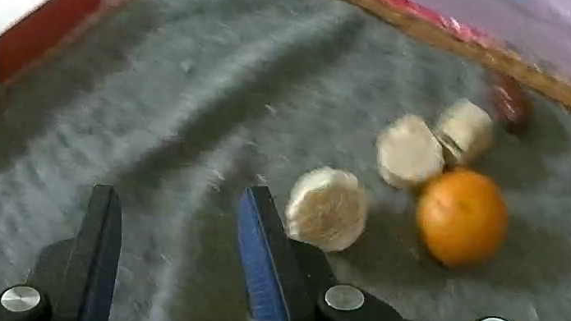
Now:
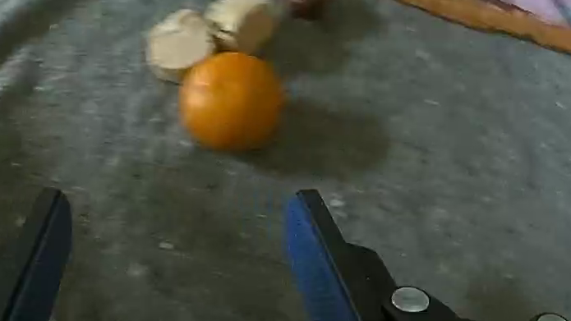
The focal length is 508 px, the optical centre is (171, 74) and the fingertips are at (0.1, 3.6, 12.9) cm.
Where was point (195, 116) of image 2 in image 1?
[435, 233]
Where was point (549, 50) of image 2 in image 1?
out of view
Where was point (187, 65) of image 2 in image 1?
[420, 176]
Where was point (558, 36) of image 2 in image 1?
out of view
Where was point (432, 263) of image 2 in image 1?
out of view
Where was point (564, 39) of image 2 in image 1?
out of view
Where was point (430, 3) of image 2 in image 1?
out of view
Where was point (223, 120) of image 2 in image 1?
[464, 239]
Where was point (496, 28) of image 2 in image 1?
out of view
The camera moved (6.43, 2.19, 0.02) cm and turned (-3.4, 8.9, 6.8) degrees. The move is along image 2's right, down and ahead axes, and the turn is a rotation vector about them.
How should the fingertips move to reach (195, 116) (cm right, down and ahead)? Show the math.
Same point in image 1: (435, 233)
Lens distortion: too large to triangulate
Depth by eye ≈ 16.8 cm
Right of the camera = (x - centre x) × depth / focal length = (195 - 171) × 16.8 / 508 = 0.8 cm
Down from the camera = (y - centre y) × depth / focal length = (116 - 74) × 16.8 / 508 = 1.4 cm
Offset = (right, down, depth) - fingertips = (0.8, 1.4, 16.8) - (0.1, 3.6, 12.9) = (0.7, -2.2, 3.9) cm
Is that point where the fingertips would close? no
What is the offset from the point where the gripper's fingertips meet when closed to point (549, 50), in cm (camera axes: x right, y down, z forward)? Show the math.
Same point in image 1: out of view, so can't triangulate
Depth by eye ≈ 17.7 cm
Right of the camera ≈ 16.5 cm
Down from the camera ≈ -1.1 cm
Offset = (right, down, depth) - fingertips = (16.5, -1.1, 17.7) - (0.1, 3.6, 12.9) = (16.4, -4.7, 4.8) cm
Is that point where the fingertips would close? no
